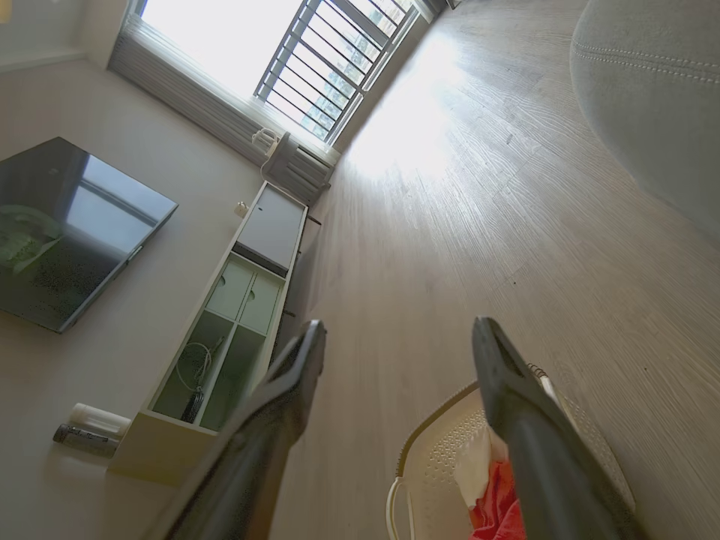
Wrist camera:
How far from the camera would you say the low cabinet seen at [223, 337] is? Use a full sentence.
The low cabinet seen at [223, 337] lies at roughly 1.68m from the camera.
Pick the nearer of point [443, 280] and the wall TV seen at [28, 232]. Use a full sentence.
In the depth comparison of point [443, 280] and the wall TV seen at [28, 232], the closer one is point [443, 280].
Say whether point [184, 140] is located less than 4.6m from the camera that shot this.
yes
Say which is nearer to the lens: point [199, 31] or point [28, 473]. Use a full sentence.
Of point [199, 31] and point [28, 473], the camera is closer to point [28, 473].
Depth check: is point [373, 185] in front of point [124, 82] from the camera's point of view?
yes
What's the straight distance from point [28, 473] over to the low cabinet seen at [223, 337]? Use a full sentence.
Measured point to point, point [28, 473] and the low cabinet seen at [223, 337] are 0.74m apart.
